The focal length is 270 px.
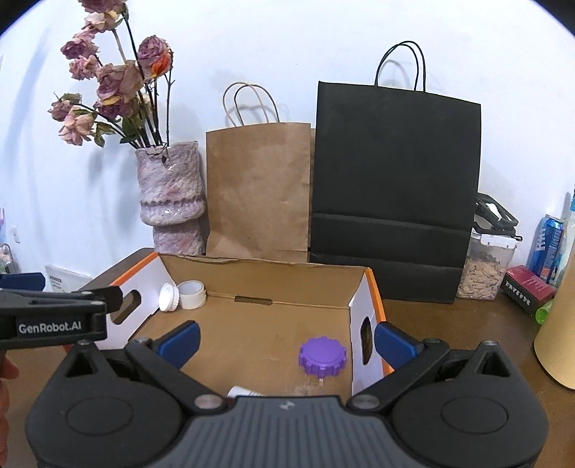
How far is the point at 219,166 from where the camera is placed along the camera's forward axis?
0.462m

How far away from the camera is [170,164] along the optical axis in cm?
40.9

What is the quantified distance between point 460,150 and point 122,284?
50.6cm

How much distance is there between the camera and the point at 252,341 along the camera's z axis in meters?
0.321

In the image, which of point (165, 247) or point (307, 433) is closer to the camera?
point (307, 433)

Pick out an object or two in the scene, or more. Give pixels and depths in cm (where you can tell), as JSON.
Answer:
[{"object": "black paper bag", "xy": [392, 194], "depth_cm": 35.5}, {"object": "brown paper bag", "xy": [259, 191], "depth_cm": 43.9}, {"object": "snack jar", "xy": [485, 270], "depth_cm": 36.4}, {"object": "drink can", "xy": [546, 245]}]

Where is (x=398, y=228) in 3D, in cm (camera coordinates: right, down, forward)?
(16.2, -4.7, 36.9)

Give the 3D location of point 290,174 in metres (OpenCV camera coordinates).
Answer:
(0.003, -0.140, 0.421)

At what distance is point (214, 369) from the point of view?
10.85 inches

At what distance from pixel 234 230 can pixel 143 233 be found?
31.5 centimetres

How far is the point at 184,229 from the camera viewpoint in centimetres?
48.1

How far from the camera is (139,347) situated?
7.8 centimetres

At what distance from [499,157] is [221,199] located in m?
0.553

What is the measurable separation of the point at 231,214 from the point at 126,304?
9.69 inches

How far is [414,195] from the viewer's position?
0.346m

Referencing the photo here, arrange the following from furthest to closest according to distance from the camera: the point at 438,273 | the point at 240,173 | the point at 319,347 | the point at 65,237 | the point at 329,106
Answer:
the point at 65,237
the point at 240,173
the point at 438,273
the point at 329,106
the point at 319,347

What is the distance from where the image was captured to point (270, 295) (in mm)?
393

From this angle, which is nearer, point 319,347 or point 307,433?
point 307,433
